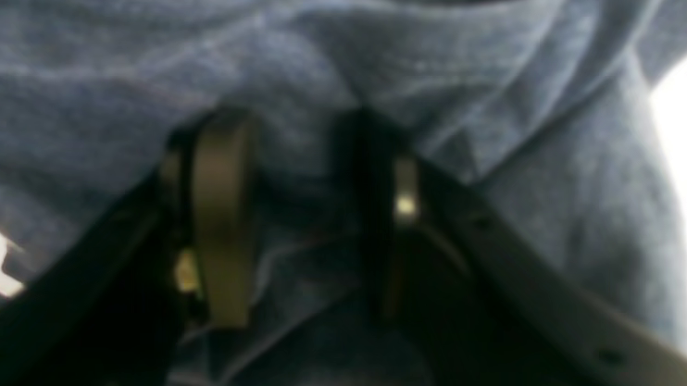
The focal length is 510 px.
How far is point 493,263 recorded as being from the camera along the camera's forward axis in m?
0.07

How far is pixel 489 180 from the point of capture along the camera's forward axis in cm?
11.3

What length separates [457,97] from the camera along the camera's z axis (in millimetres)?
108

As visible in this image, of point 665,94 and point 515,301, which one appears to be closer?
point 515,301

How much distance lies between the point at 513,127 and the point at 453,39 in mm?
23

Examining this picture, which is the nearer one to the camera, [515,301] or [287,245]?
[515,301]

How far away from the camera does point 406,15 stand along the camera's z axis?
103 millimetres

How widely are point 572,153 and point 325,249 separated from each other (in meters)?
0.06

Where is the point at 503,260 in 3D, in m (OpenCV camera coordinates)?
(0.022, 0.009, 0.074)

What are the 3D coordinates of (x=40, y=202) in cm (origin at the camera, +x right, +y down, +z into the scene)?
(-7.2, 0.2, 11.5)

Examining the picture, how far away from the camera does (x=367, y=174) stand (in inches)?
3.95

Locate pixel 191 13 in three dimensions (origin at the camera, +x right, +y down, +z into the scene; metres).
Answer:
(-0.033, -0.039, 0.106)

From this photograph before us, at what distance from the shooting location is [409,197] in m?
0.09

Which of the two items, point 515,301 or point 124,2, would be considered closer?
point 515,301

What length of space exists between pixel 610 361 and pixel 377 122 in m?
0.06

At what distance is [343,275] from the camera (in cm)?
11.8

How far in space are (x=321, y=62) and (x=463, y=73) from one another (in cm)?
3.0

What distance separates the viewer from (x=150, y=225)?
0.266 ft

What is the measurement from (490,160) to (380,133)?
0.090 feet

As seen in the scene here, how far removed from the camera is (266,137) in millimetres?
111
